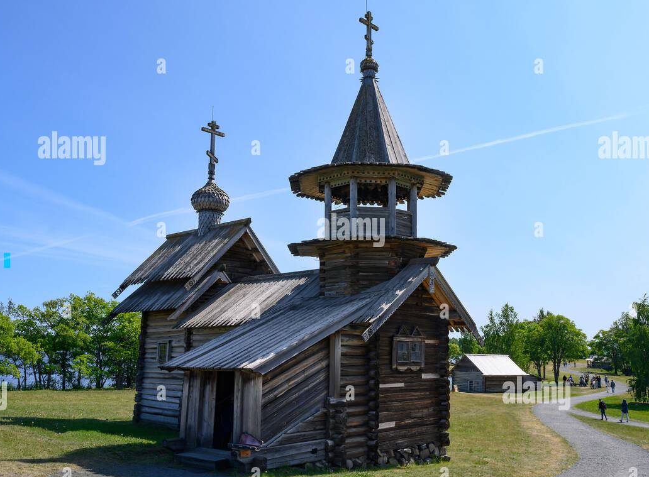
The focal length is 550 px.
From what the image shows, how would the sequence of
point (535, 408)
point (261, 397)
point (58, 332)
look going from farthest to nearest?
1. point (58, 332)
2. point (535, 408)
3. point (261, 397)

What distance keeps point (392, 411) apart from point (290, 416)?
4138 mm

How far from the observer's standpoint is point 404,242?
20.0 metres

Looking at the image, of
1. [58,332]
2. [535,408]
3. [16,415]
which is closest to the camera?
[16,415]

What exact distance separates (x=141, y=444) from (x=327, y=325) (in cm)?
827

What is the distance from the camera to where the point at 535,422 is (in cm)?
3557

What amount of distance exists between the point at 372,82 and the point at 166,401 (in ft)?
56.5

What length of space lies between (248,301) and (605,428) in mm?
23733

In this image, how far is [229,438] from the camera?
19.4 m

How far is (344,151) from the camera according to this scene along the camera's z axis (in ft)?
70.9

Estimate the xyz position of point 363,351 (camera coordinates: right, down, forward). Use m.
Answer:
(1.29, 3.76, 18.05)

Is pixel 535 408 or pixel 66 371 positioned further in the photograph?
pixel 66 371

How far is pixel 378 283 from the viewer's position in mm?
19973

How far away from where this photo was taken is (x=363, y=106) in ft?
75.3

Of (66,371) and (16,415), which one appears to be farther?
(66,371)

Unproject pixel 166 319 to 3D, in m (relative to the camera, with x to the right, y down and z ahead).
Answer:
(-7.70, 3.97, 27.09)

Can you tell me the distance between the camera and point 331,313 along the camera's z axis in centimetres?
1819

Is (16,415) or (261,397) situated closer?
(261,397)

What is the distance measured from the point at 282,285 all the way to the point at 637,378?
4334cm

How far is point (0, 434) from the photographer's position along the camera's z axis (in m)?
19.8

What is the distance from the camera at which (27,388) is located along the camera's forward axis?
58833mm

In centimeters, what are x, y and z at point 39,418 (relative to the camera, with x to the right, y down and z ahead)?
(-1283, 816, 2514)

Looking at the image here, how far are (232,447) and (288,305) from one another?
7.53m
